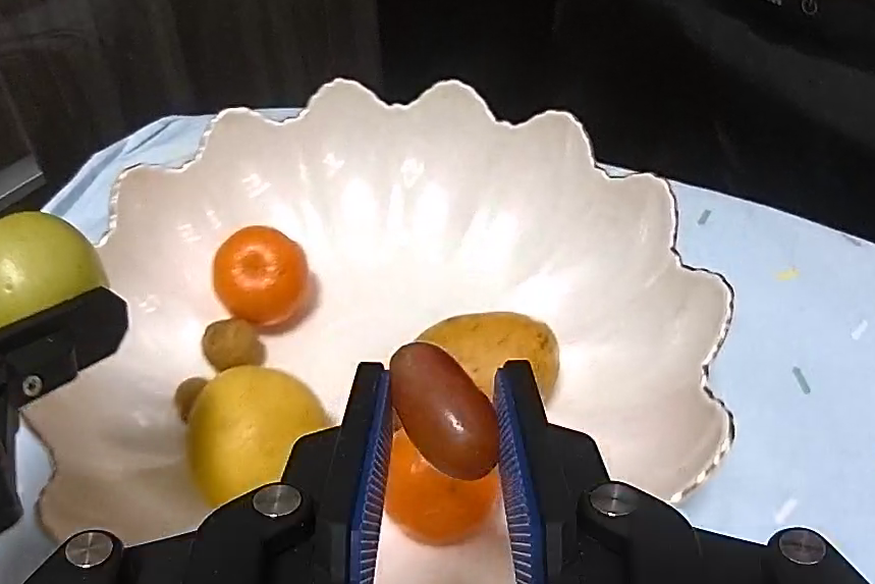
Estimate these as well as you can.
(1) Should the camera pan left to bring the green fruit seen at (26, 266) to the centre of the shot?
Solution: Yes.
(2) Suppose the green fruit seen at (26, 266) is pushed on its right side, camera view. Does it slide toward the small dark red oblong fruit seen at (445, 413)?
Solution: No.
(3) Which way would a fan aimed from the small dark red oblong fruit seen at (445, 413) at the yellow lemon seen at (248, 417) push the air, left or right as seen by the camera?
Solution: Left.
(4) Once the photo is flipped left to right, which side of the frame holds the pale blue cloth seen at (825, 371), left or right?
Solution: Left.
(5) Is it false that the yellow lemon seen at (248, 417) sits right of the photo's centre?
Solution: Yes.
